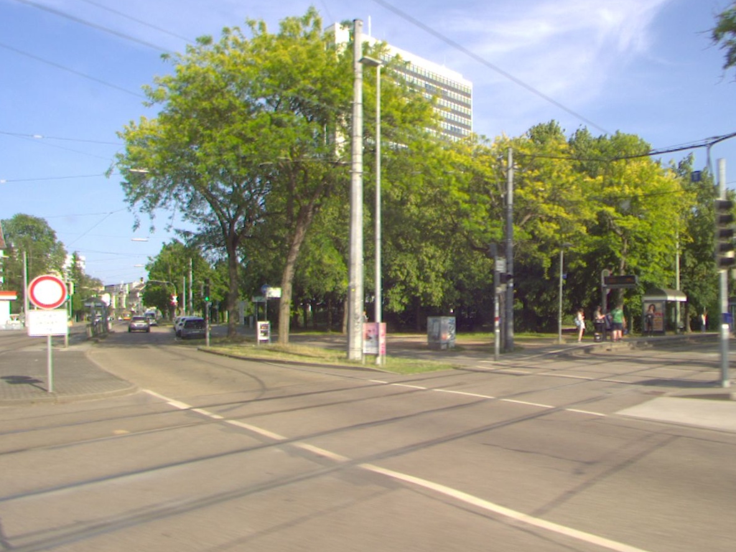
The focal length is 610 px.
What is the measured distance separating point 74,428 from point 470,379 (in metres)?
8.89

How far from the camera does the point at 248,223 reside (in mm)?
40736

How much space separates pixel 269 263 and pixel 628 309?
1029 inches

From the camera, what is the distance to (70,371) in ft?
56.3

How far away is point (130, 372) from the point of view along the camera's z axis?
17969 mm

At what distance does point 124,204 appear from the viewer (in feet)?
127

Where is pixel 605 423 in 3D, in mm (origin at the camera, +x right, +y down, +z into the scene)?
(3413, 2035, 8349)

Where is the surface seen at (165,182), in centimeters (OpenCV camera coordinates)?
(-1120, -499, 3656)

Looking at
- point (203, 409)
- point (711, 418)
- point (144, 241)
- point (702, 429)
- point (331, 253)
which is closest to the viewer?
point (702, 429)

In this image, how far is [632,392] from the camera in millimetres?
11683

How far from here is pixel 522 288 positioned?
46.5m

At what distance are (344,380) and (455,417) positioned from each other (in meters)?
6.56

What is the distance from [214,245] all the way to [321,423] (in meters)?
37.0

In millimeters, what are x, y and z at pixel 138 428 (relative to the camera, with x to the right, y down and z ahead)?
(-3106, 2021, 8752)

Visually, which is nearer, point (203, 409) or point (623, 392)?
point (203, 409)

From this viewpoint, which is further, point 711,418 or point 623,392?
point 623,392

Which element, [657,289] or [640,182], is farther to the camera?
[657,289]

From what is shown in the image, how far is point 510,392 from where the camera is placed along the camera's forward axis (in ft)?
39.0

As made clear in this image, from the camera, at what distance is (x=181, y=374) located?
17393 mm

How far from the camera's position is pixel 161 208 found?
3420cm

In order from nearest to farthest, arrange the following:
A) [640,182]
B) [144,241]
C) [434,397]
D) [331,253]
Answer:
[434,397] < [331,253] < [640,182] < [144,241]

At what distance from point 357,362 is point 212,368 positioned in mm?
4459

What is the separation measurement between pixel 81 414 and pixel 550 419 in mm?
7285
